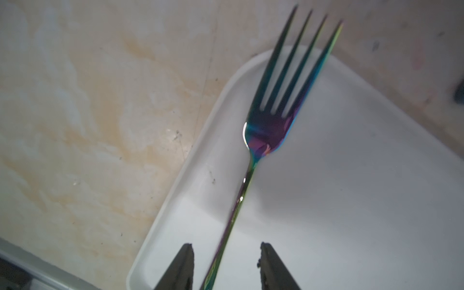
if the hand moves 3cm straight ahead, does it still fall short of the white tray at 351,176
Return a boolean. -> false
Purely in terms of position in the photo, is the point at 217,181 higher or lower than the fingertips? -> The point at 217,181 is higher in the photo.
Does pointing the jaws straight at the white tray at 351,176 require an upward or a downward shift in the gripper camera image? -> Up, in the camera frame.
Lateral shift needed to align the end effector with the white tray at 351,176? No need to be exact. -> Probably 6cm to the right.
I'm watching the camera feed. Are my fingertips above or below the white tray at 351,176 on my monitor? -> In the picture, the fingertips are below the white tray at 351,176.
